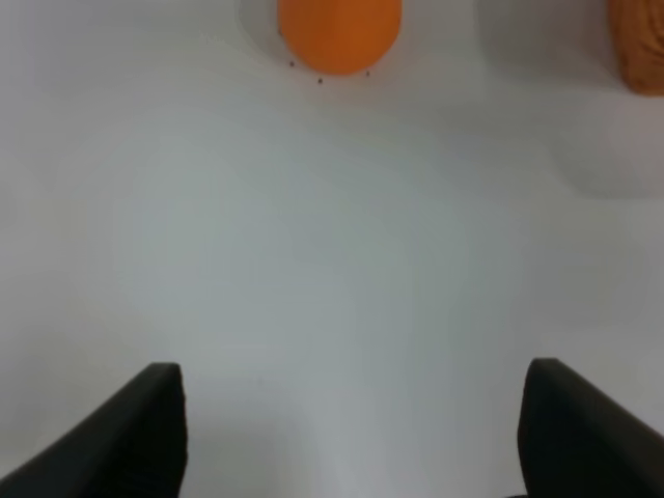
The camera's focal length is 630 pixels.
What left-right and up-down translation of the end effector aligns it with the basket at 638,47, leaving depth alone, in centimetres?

17.8 centimeters right, then 4.0 centimeters up

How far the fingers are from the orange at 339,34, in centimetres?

31.5 centimeters

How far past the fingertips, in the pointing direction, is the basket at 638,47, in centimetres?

29.5 centimeters

